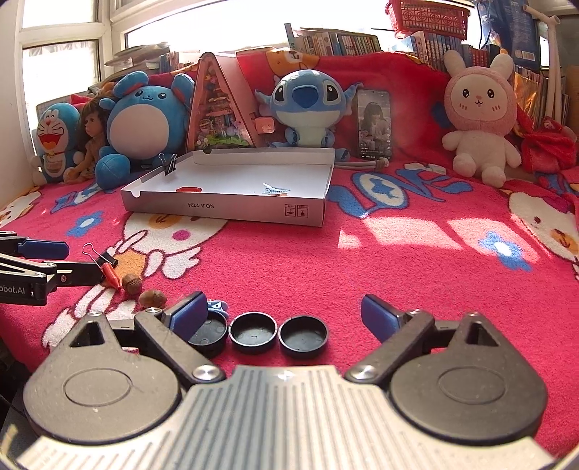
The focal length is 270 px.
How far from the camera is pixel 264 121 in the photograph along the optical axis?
20.51 inches

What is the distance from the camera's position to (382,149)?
20.71 inches

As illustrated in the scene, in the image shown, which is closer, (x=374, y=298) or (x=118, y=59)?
(x=374, y=298)

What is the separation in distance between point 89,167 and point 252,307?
0.676 m

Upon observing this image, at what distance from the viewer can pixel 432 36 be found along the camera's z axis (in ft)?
1.442

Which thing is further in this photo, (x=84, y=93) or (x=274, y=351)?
(x=84, y=93)

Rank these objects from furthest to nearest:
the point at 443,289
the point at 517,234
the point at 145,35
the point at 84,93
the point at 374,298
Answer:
the point at 145,35 > the point at 84,93 > the point at 517,234 > the point at 443,289 > the point at 374,298

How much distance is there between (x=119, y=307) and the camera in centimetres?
20.0

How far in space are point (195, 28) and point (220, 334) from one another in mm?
969

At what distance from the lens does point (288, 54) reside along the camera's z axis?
51.9cm

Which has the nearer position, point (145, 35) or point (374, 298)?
point (374, 298)

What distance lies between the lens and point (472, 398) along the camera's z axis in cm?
3.8

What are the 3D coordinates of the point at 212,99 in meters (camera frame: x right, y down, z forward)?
(-0.152, -0.273, 0.505)

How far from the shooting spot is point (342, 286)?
0.222m

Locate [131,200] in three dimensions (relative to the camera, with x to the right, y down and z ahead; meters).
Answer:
(-0.226, -0.043, 0.350)

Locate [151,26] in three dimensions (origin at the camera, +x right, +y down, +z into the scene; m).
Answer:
(-0.511, -0.773, 0.708)

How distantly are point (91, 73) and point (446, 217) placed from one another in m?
1.191

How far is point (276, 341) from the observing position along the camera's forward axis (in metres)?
0.175

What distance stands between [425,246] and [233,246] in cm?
20.3

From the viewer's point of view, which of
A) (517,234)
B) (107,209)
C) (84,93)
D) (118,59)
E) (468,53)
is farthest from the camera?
(84,93)

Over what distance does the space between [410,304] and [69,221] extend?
0.500 meters

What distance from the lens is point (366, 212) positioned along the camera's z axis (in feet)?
1.083

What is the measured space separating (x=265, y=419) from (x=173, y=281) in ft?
0.711
